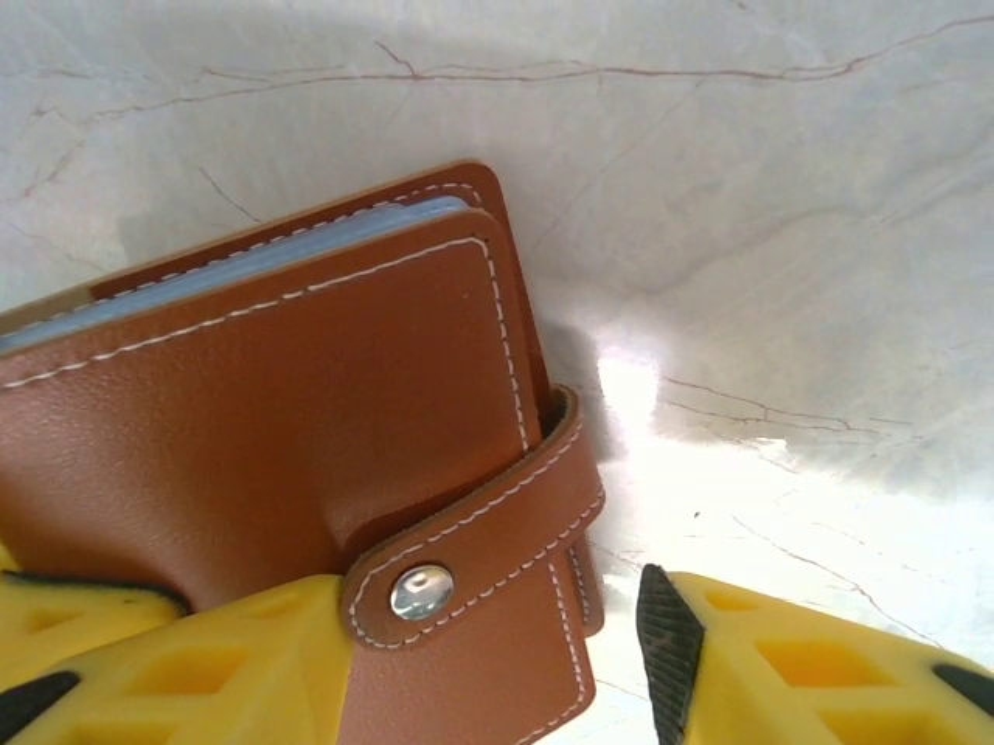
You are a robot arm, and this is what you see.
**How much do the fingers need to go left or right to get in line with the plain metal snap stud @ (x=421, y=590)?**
Around 11 millimetres to the left.

